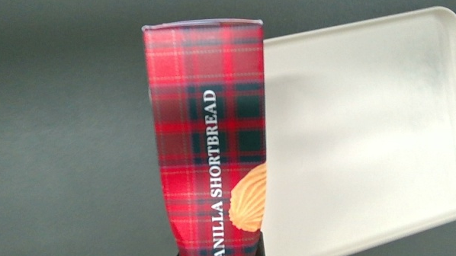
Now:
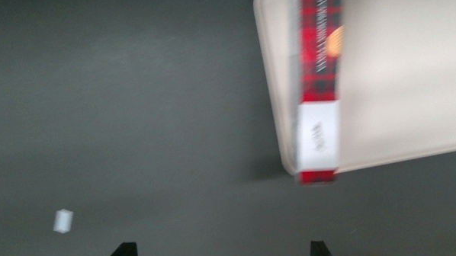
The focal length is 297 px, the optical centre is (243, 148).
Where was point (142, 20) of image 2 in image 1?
[8, 109]
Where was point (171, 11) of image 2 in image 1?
[48, 97]
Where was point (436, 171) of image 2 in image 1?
out of view
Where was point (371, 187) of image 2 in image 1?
out of view
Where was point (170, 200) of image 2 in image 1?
out of view
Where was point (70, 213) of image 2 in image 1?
out of view
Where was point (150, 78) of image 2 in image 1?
[20, 178]
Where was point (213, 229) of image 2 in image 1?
out of view
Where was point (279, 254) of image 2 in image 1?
out of view
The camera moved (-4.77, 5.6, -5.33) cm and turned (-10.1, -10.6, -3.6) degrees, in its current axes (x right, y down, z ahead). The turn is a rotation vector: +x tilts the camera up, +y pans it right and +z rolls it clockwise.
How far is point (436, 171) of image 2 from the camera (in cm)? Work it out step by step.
Match in image 1: out of view, so can't triangulate
Depth by eye: about 42.8 cm
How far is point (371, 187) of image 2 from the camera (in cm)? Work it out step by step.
Match in image 1: out of view, so can't triangulate
Depth by eye: about 43.7 cm
